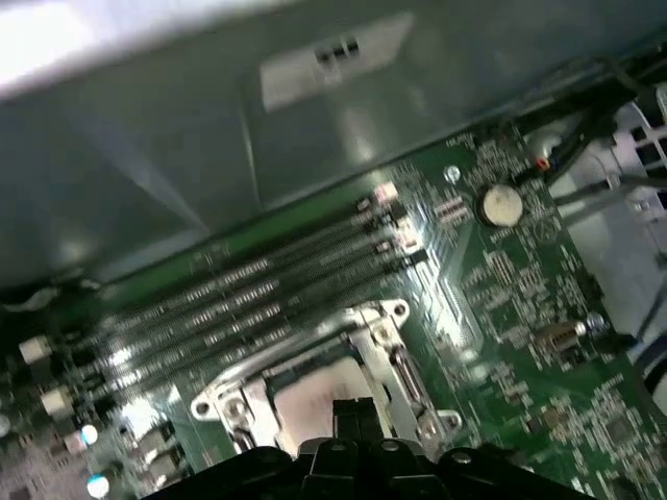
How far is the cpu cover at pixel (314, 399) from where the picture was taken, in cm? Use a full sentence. From the lens, the cpu cover at pixel (314, 399) is about 17 cm away.
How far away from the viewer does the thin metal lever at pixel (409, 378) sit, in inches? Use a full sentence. In this image, the depth of the thin metal lever at pixel (409, 378) is roughly 7 in.
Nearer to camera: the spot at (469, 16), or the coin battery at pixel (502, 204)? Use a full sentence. In the comparison between the spot at (469, 16) and the coin battery at pixel (502, 204), the closer to the camera is the spot at (469, 16).
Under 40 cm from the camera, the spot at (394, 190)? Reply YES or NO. YES.
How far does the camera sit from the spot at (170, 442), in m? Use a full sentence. Along the camera's viewing axis, the spot at (170, 442) is 0.17 m out.
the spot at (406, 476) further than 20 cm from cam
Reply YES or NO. NO.
